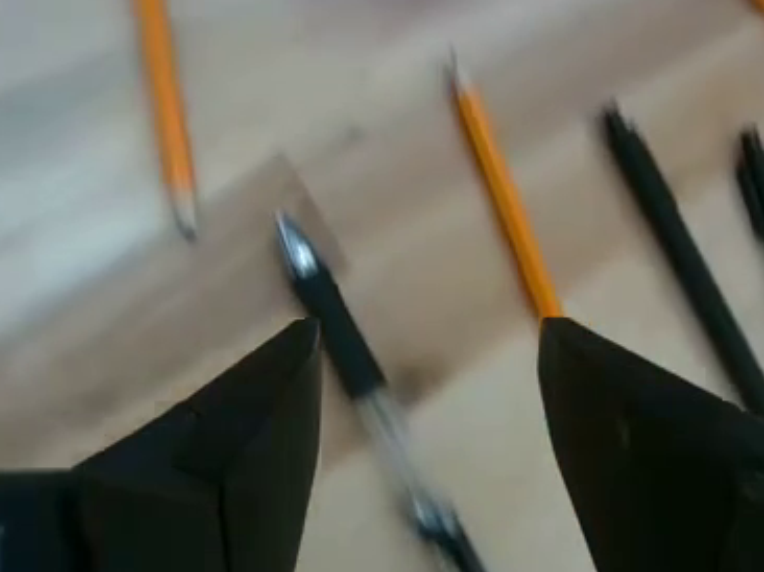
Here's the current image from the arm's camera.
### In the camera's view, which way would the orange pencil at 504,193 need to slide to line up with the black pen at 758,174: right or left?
Right

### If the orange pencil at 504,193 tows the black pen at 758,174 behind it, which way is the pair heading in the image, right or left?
Left

